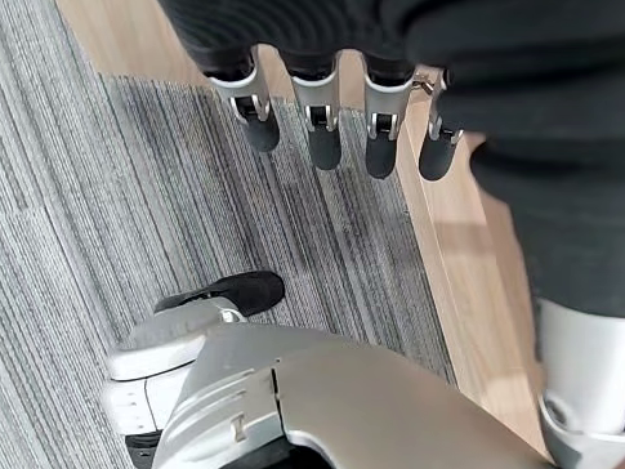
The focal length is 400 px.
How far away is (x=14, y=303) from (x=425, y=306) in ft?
1.992

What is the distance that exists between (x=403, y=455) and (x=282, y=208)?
0.570 metres

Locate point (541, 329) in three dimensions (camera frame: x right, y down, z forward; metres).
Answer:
(0.046, 0.019, 0.076)

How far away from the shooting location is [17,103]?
566mm

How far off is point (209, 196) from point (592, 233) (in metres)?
0.596

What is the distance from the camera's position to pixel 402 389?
0.114 metres

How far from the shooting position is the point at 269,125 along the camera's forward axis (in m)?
0.171

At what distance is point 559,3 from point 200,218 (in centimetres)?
59.8

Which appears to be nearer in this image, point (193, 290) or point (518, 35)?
point (518, 35)

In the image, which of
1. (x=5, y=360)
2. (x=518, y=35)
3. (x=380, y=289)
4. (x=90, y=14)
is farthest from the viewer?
(x=380, y=289)

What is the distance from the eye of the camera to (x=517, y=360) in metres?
0.699

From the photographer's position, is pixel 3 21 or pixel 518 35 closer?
pixel 518 35

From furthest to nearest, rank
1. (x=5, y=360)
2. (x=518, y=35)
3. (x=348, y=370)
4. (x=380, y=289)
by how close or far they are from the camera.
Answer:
(x=380, y=289) → (x=5, y=360) → (x=348, y=370) → (x=518, y=35)

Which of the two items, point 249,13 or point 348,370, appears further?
point 348,370

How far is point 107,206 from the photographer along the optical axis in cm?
58.4

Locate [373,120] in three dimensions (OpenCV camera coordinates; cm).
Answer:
(2.4, -4.4, 15.8)

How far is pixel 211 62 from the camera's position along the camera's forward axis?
0.366ft

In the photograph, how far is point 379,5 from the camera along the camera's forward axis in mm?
66

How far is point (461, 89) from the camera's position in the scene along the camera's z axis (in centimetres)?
6.6

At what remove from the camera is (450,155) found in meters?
0.163

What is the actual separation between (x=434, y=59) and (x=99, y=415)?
2.113ft

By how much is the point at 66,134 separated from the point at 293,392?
58.0 cm

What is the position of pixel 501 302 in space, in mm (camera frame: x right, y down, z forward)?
(343, 122, 696)
